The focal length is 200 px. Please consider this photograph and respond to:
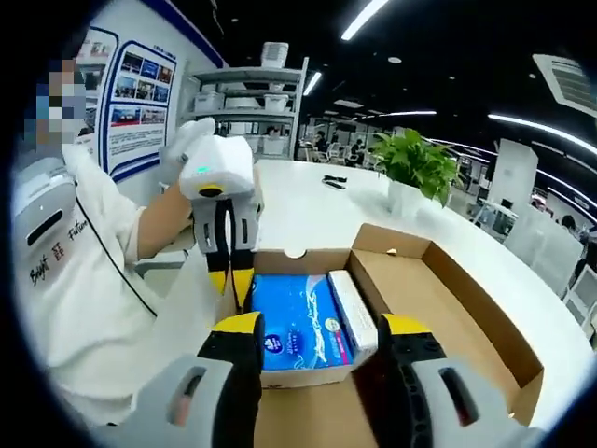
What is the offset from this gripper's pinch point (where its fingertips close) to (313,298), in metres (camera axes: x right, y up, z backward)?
(-0.013, -0.026, -0.090)

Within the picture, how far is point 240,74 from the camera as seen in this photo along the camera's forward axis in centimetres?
175.1

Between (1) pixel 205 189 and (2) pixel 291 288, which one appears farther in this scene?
(2) pixel 291 288

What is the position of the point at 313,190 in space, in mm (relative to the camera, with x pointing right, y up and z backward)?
(-7, 162, -858)

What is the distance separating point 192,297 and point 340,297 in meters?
0.224

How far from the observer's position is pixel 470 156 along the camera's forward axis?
3.780 m

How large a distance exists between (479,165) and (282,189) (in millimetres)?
5592

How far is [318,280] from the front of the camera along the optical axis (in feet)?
0.820

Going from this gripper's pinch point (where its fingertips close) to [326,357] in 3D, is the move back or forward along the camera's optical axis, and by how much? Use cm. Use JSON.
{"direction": "forward", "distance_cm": 2.0}

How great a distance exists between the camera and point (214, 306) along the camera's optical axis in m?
0.245

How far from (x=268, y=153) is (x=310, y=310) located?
7.770 ft

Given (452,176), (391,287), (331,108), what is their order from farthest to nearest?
(331,108), (452,176), (391,287)

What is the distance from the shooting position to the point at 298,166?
1.428 metres

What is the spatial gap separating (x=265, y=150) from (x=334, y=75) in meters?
2.690

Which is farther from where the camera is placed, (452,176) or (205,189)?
(452,176)

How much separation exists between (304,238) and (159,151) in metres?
1.962

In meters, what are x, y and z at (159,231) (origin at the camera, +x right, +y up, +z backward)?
(-0.289, -0.008, -0.279)

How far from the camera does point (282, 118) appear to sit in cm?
215.2

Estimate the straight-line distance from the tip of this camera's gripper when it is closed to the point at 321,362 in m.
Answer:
0.065

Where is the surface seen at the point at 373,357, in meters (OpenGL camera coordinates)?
(0.063, -0.142, -0.173)

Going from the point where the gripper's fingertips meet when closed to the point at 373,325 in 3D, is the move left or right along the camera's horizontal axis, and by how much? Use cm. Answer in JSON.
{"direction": "right", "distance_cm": 4.8}

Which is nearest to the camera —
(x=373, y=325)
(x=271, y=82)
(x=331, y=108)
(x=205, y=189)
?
(x=205, y=189)

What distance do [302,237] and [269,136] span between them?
2131 millimetres

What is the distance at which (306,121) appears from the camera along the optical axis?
4.974m

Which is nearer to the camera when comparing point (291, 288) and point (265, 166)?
point (291, 288)

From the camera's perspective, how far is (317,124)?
16.724ft

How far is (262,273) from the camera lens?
0.802 feet
